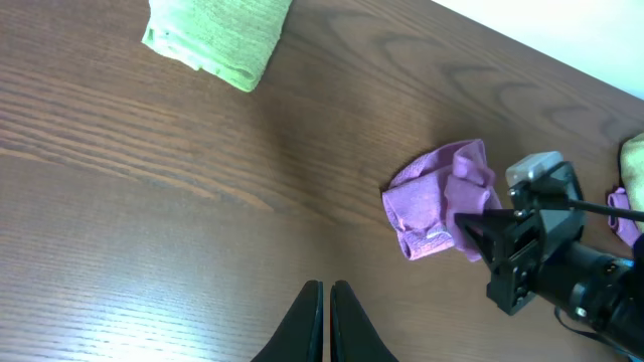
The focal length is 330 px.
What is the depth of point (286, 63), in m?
0.392
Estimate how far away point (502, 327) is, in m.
0.440
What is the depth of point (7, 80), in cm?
30.2
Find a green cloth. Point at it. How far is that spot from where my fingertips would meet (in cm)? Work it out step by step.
Where the fingertips would meet: pixel (321, 297), depth ≈ 9.5 cm
Green cloth: pixel (217, 34), depth ≈ 33.7 cm
Ahead = object depth - fingertip depth = 33.7 - 9.5 = 24.2 cm
Right of the fingertips ≈ -11.0 cm
Down from the fingertips ≈ -18.7 cm
Total distance = √(ahead² + right² + down²) = √(24.2² + (-11.0)² + (-18.7)²) = 32.5 cm
